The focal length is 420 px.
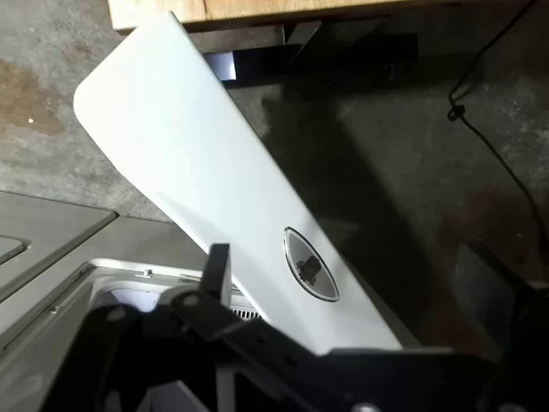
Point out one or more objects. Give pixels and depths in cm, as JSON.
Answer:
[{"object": "brown stain", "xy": [20, 97], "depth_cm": 117.2}]

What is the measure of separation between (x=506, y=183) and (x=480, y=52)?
0.408 m

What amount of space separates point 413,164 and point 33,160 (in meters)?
1.128

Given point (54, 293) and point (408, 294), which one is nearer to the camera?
point (54, 293)

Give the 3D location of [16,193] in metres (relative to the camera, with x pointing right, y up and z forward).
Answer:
(-0.757, 0.036, 1.218)

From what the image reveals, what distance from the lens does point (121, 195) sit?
124.5cm

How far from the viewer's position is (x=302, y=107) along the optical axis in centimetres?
124.1

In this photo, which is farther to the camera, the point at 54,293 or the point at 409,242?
the point at 409,242

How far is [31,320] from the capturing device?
620 mm

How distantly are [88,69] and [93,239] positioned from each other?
0.500 metres

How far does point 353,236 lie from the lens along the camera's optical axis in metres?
1.332

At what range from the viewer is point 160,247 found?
1.048 m

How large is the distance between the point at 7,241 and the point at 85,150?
0.443m

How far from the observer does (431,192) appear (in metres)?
1.316

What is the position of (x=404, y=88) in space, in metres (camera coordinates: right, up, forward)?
(0.383, 0.347, 1.247)

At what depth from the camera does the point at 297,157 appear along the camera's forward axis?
1.271 meters

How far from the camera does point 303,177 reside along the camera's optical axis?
128.5 cm
